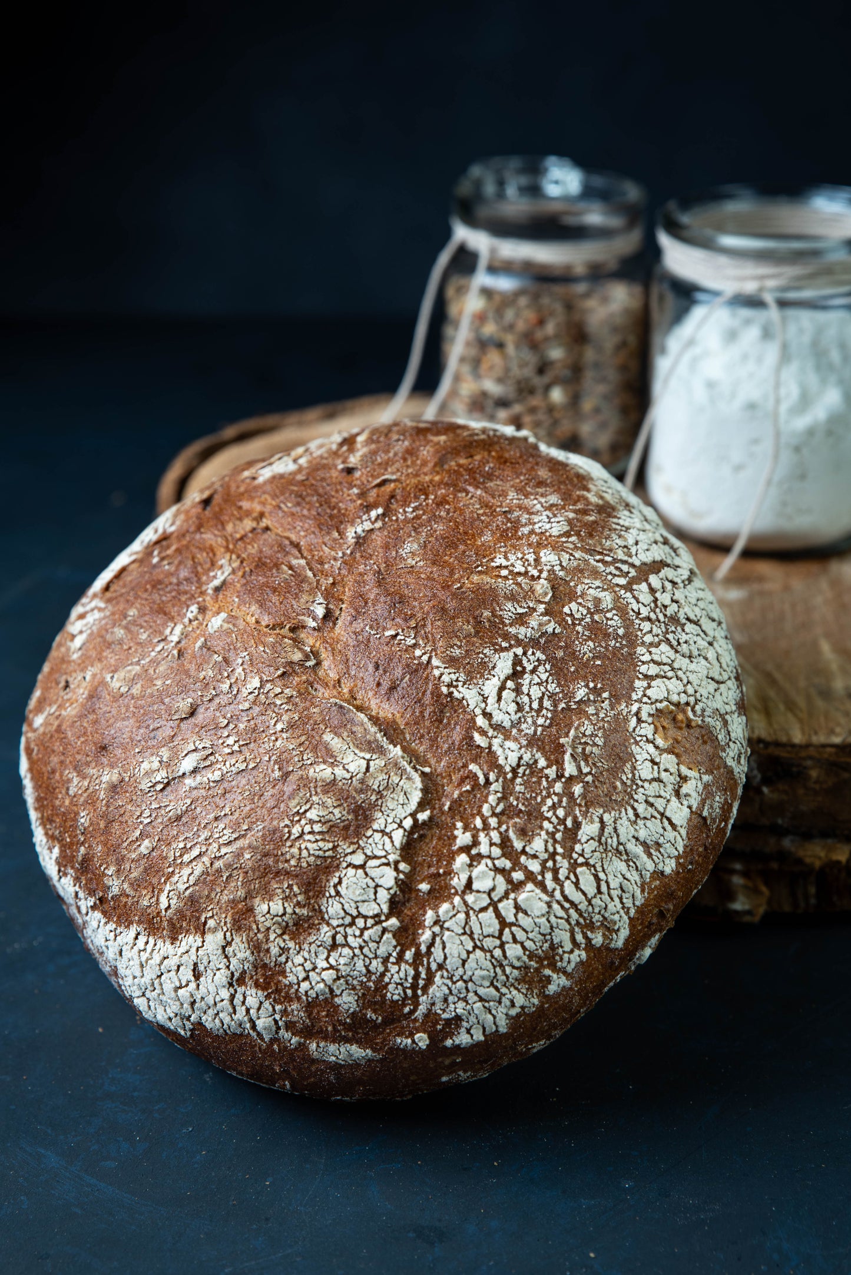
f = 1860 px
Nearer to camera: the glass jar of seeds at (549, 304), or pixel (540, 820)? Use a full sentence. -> In the depth comparison of the glass jar of seeds at (549, 304) and pixel (540, 820), the closer one is pixel (540, 820).
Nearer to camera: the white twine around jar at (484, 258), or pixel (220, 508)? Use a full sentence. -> In the depth comparison of the white twine around jar at (484, 258) and pixel (220, 508), the closer one is pixel (220, 508).
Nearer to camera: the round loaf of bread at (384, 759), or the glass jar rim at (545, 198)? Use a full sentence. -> In the depth comparison of the round loaf of bread at (384, 759) and the glass jar rim at (545, 198), the closer one is the round loaf of bread.
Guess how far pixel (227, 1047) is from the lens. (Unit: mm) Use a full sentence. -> From the viewpoint of this photo, pixel (227, 1047) is 623 millimetres away.
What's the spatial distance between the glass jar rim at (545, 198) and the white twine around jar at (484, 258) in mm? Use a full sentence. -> The distance separating the glass jar rim at (545, 198) and the white twine around jar at (484, 258) is roughly 70 millimetres.
